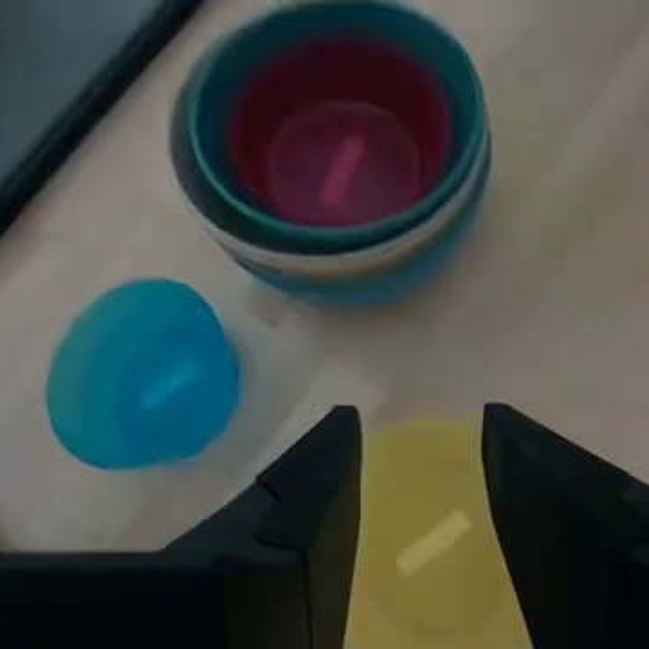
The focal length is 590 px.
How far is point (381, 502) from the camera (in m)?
0.330
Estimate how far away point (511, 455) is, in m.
0.088
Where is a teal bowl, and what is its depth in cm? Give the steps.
Pixel: (213, 101)
Edges: (172, 127), (484, 127)
Apparent size = 484 − 172 = 312 px
Real size ≈ 16.1 cm
Distance = focal length × real size / apparent size = 590 × 16.1 / 312 = 30.4 cm
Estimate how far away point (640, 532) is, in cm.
6.1
